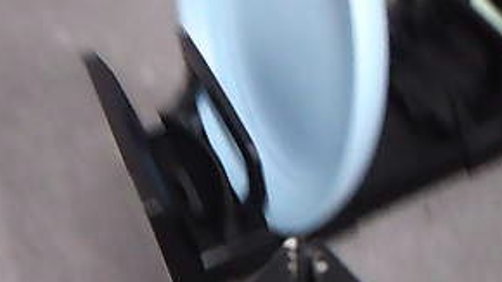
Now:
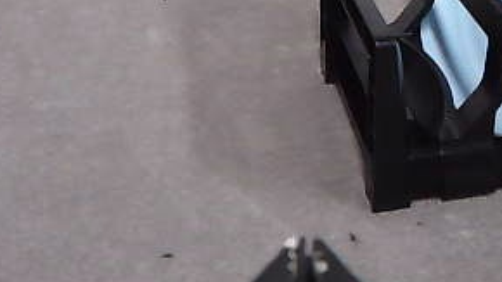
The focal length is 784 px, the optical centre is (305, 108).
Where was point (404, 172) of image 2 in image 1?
[200, 278]
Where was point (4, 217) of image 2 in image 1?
out of view
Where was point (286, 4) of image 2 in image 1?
[76, 74]
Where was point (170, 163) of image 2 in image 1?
out of view
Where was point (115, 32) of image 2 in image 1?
out of view
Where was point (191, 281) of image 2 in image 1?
out of view
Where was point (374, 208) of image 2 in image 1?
out of view
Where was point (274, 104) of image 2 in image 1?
[84, 208]
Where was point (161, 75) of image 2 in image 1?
out of view
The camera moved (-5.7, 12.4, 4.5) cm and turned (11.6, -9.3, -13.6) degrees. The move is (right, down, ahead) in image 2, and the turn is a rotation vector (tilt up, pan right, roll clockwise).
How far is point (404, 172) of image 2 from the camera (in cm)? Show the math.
Same point in image 1: (200, 278)
Lens distortion: small
With the camera's turn undone = (200, 278) rotated by (-11.6, 9.3, 13.6) degrees = (266, 433)
Shift in y = 433 - 172 = 261 px
Pixels from centre = 433 - 108 = 325 px
Depth = (focal length * move down - pixels from centre * move ahead) / shift = (784 * 12.4 - 325 * 4.5) / 261 = (9721.6 - 1462.5) / 261 = 8259.1 / 261 = 31.6 cm
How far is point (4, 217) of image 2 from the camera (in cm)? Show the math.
Same point in image 1: out of view, so can't triangulate
Depth by eye: about 32.2 cm
